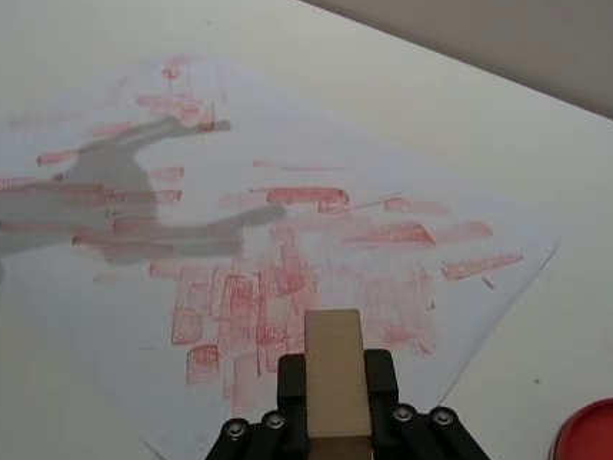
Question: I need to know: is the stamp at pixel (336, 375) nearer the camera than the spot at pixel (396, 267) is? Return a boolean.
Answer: true

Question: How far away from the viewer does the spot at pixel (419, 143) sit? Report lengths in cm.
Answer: around 31.5 cm

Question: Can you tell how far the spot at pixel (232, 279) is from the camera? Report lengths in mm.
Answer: around 236 mm

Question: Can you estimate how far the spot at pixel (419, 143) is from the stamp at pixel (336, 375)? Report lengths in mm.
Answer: around 192 mm

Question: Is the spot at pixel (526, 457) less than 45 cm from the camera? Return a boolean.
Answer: true

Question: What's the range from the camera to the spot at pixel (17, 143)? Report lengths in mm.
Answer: around 301 mm

